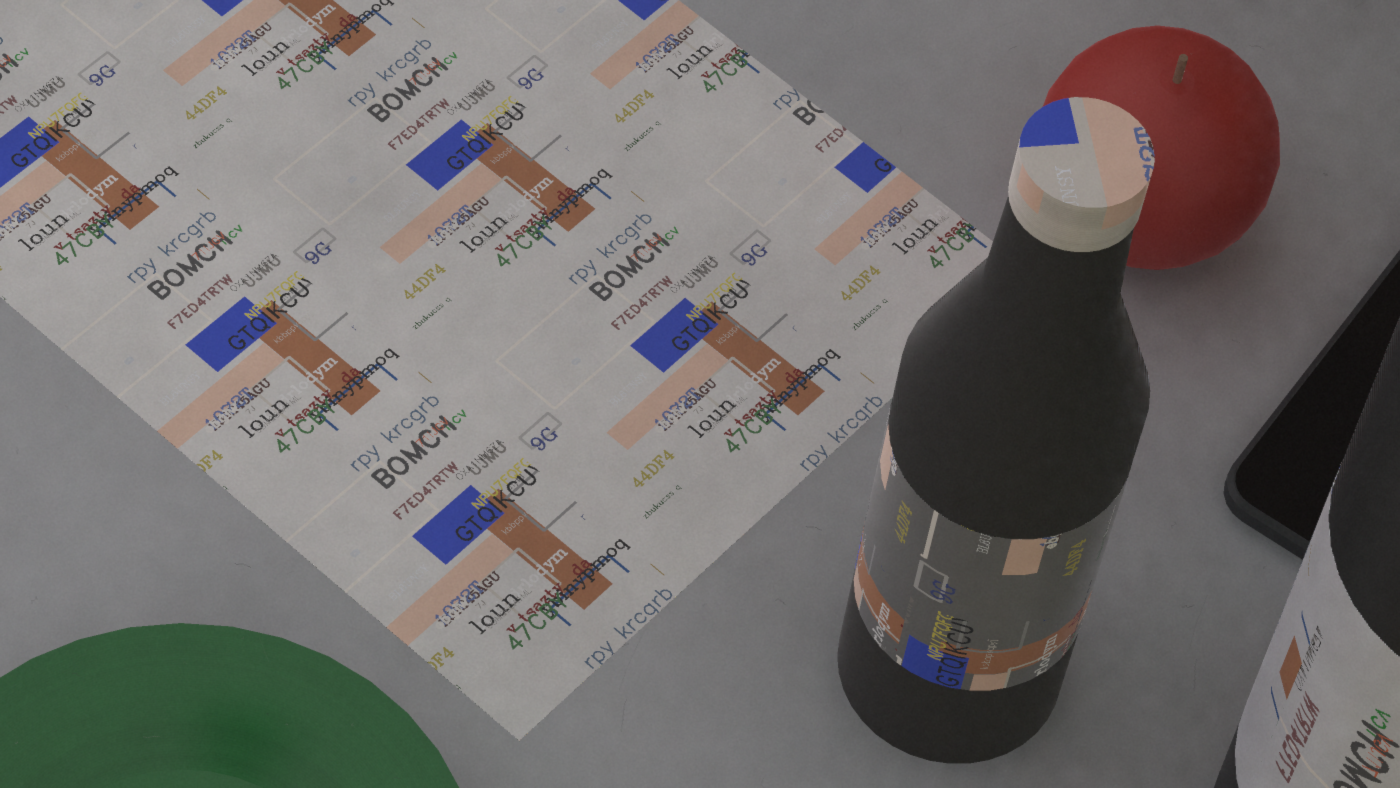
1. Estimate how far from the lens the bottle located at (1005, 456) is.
roughly 0.985 m
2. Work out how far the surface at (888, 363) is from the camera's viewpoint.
roughly 1.172 m
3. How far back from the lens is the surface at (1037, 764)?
roughly 1.108 m
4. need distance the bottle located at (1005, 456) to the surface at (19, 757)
roughly 0.269 m
